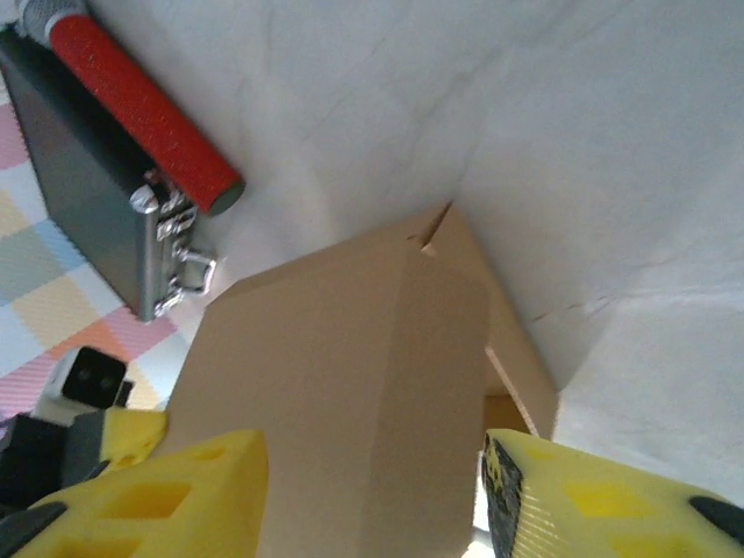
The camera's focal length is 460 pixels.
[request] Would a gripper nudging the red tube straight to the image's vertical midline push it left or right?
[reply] Right.
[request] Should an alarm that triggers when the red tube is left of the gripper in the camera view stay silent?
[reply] No.
